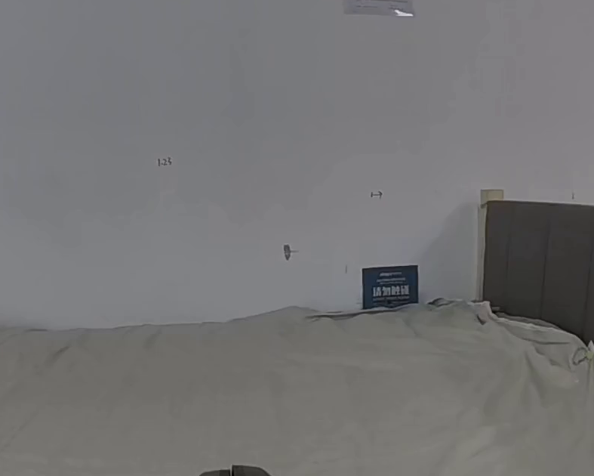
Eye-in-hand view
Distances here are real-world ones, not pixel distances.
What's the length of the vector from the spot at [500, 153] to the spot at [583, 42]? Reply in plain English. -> Approximately 0.62 metres.
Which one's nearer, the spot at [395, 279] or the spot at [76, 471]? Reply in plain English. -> The spot at [76, 471], it seems.
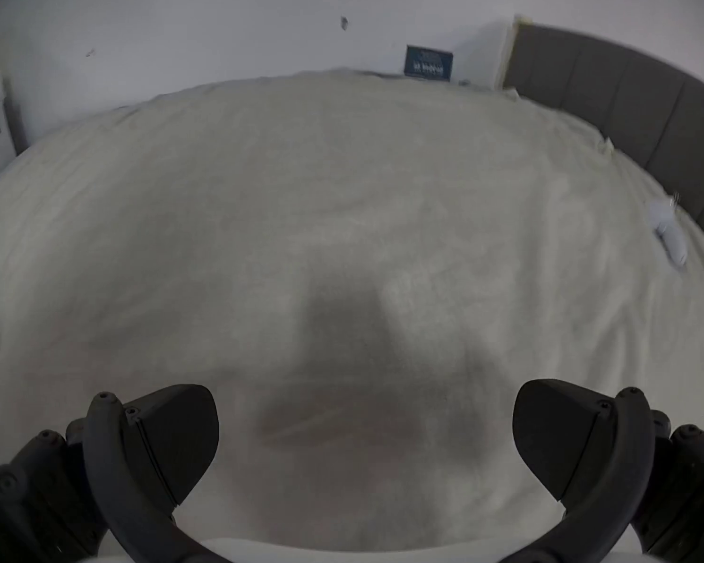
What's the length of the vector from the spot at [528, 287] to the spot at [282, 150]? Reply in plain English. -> Approximately 0.25 metres.
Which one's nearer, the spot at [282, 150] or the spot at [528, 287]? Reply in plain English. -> The spot at [528, 287], it seems.
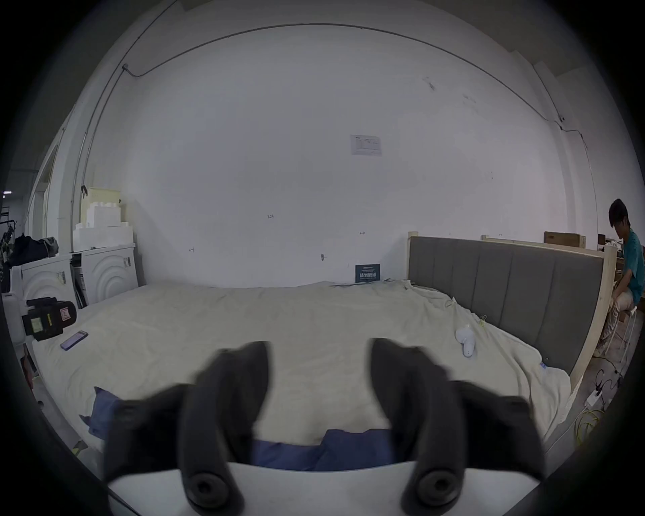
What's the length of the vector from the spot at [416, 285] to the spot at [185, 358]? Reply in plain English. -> Approximately 1.16 metres.
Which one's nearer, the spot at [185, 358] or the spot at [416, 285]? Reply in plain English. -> The spot at [185, 358], it seems.
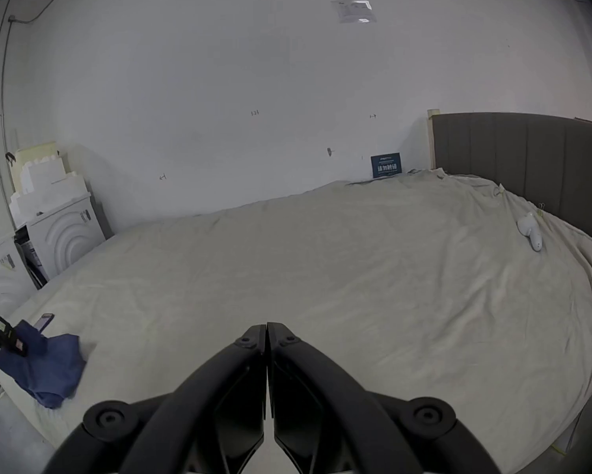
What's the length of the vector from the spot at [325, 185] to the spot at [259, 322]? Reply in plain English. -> Approximately 0.91 metres.
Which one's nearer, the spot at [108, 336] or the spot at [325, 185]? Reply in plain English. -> The spot at [108, 336], it seems.
